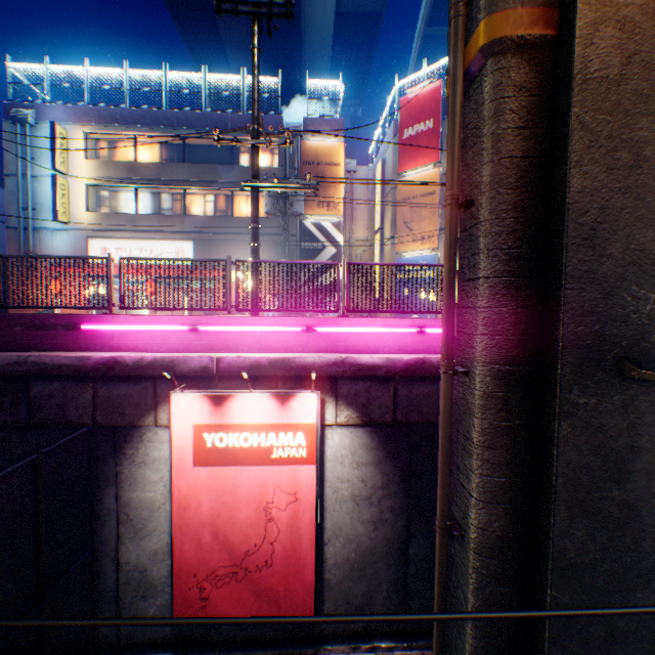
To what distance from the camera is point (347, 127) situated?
39594mm

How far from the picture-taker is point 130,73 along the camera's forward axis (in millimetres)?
19031

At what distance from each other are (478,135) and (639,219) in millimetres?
2333

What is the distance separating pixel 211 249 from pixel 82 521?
16.3 m

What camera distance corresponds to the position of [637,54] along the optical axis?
159 inches

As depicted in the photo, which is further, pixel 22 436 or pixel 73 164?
pixel 73 164

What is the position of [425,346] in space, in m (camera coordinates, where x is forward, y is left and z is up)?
(7.18, -2.14, -0.42)

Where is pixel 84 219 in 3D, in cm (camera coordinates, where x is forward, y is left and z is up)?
(1916, 1422, 632)

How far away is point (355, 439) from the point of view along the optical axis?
6844mm

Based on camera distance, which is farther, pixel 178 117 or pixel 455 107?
pixel 178 117

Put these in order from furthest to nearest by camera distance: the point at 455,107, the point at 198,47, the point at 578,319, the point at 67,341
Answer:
the point at 198,47 > the point at 67,341 > the point at 455,107 > the point at 578,319

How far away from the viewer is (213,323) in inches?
271

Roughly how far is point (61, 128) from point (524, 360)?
25.2 metres

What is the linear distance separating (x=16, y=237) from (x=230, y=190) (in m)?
12.6

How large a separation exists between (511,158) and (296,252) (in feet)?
52.3

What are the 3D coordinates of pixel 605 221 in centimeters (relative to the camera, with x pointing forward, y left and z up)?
(412, -350, 133)

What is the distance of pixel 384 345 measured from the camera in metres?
7.12

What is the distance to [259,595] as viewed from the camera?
20.3 feet

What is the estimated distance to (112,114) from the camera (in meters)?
19.0

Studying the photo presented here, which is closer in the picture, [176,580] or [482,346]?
[482,346]

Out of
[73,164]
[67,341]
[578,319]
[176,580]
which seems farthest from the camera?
[73,164]

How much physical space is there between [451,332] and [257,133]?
6.47m

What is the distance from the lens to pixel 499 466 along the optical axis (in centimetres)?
462
